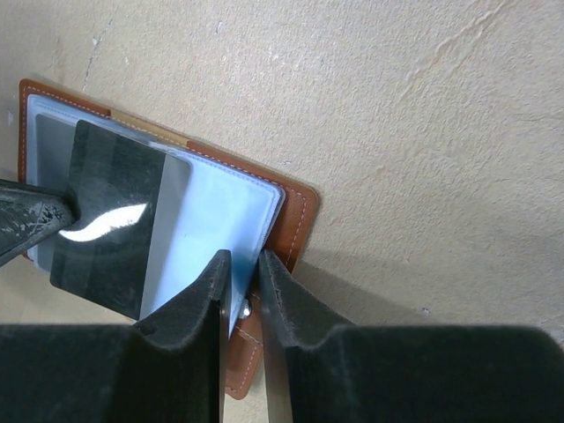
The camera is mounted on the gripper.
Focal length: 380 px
Guess how far the wallet at pixel <286, 237> is from the lens. Measure in inches. Answer: ~5.8 inches
